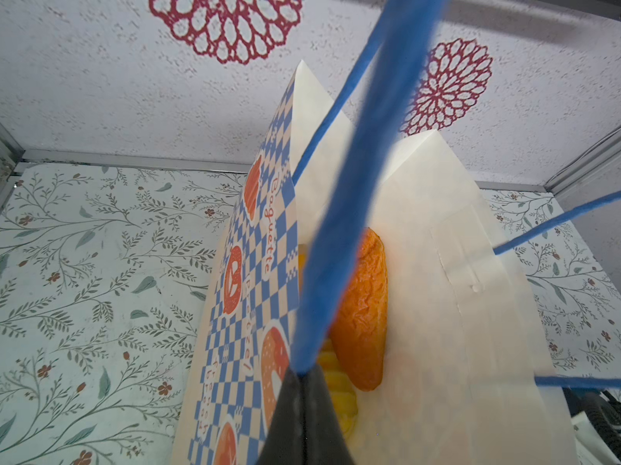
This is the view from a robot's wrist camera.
Query: Estimate, in the real 3D scene, the distance from point [536, 37] to point [429, 264].
Result: 416 mm
Query: Which object lies further away from the lens, point [429, 264] or point [610, 248]?
Result: point [610, 248]
Query: Report the depth value at point [48, 431].
Result: 278 mm
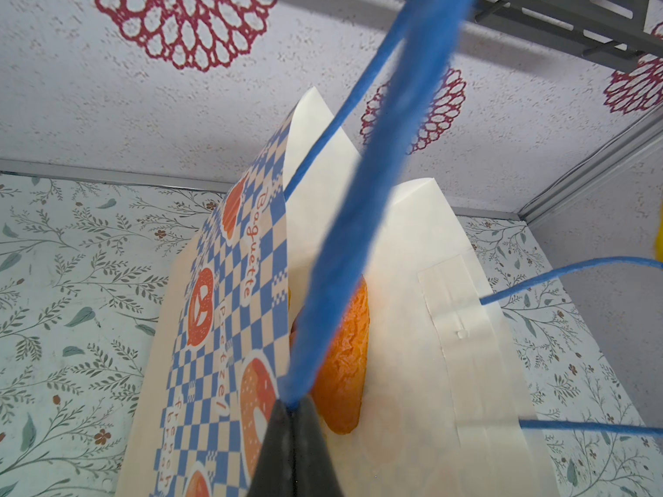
Query: Estimate, in the real 3D scene, the distance from point [290, 141] to point [599, 415].
Result: 671 mm
Query: Which object lies further away from the lens, point [599, 415] or point [323, 32]?
Result: point [599, 415]
Query: Report the depth value at point [290, 141].
Result: 162 mm
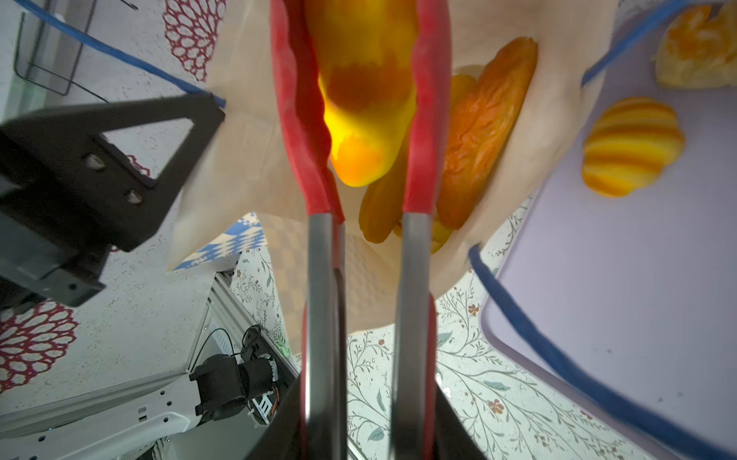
Query: Estimate, in the real 3D scene, the distance from point [579, 434] to point [98, 227].
Result: 427 mm
Query: Which object lies further away from the lens, point [80, 203] or point [152, 395]?
Result: point [152, 395]
Query: Report the depth value at point [282, 432].
Result: 61 mm
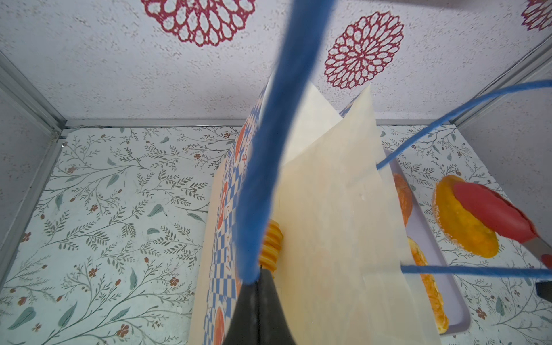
Query: Estimate, in the real 3D scene, the distance from point [77, 83] to point [166, 277].
Result: 435 mm
Query: Which object lies further away from the lens, point [395, 109] or point [77, 83]?
Result: point [395, 109]
Query: Report the depth value at point [166, 277].
Result: 343 mm
